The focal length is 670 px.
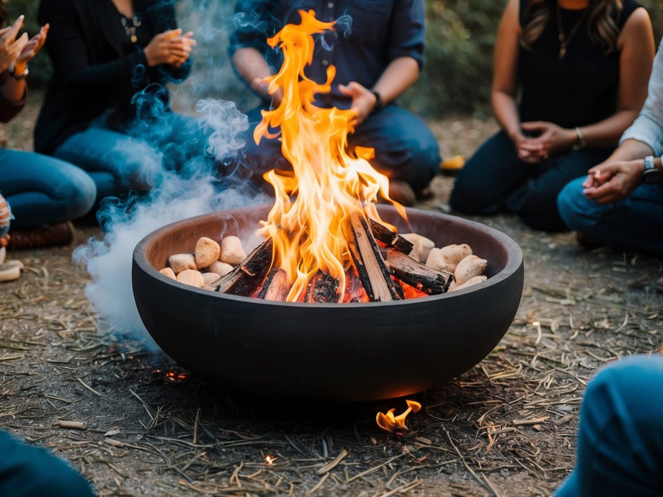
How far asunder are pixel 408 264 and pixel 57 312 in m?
1.68

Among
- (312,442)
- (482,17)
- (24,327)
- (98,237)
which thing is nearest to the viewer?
(312,442)

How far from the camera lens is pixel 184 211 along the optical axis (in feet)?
10.6

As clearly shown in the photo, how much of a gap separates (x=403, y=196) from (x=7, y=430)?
2.95 metres

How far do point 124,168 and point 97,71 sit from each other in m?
0.59

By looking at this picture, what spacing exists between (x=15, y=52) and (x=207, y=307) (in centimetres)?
184

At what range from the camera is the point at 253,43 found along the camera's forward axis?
174 inches

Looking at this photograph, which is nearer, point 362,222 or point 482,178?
point 362,222

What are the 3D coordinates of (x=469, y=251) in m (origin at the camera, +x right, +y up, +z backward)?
(0.54, -0.01, -2.61)

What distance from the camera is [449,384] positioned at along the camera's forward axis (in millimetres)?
2477

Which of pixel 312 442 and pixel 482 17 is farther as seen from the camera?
pixel 482 17

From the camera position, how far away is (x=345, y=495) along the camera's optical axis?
1835 millimetres

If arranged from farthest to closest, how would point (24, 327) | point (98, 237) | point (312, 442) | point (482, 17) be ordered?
1. point (482, 17)
2. point (98, 237)
3. point (24, 327)
4. point (312, 442)

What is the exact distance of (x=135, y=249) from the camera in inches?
88.7

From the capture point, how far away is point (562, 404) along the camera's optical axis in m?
2.38

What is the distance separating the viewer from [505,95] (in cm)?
459

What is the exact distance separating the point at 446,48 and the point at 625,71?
13.7ft

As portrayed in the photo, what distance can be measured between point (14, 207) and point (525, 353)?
8.78 ft

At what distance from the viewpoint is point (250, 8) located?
4478 millimetres

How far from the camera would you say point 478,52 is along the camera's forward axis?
27.7 feet

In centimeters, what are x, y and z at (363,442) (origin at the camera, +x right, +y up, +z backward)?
(10, -61, -209)

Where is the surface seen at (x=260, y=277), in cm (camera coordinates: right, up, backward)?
(-25, -10, -234)
